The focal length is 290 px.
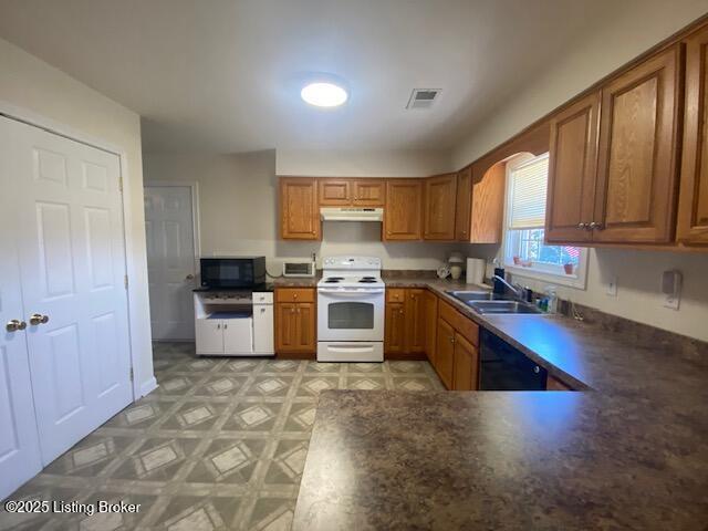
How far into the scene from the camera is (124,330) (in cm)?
237

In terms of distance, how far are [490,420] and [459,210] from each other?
2629mm

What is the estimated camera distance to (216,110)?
7.93 feet

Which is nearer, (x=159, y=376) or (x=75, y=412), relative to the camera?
(x=75, y=412)

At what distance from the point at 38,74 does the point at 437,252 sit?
149 inches

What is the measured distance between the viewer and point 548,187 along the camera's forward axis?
1.72m

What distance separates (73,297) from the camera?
194cm

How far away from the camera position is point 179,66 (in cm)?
181

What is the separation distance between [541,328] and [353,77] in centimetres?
193

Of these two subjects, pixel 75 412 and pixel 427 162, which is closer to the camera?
pixel 75 412

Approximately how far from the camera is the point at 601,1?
1.27m

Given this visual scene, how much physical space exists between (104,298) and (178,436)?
45.3 inches

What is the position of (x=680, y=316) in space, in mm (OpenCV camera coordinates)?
(1479, 233, 1325)

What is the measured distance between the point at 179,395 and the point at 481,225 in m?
3.23

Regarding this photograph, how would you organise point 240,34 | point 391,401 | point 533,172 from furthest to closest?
point 533,172, point 240,34, point 391,401

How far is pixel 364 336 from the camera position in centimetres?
329

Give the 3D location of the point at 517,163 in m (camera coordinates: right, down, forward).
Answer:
(1.54, -0.97, 2.77)

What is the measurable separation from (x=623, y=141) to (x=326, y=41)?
4.87ft

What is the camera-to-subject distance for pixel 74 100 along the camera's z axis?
1.95 meters

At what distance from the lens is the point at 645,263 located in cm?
150

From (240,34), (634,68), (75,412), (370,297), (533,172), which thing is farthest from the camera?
(370,297)

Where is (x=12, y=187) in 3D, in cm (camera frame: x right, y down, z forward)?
(-187, -43, 161)

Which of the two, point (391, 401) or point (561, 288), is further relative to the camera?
point (561, 288)
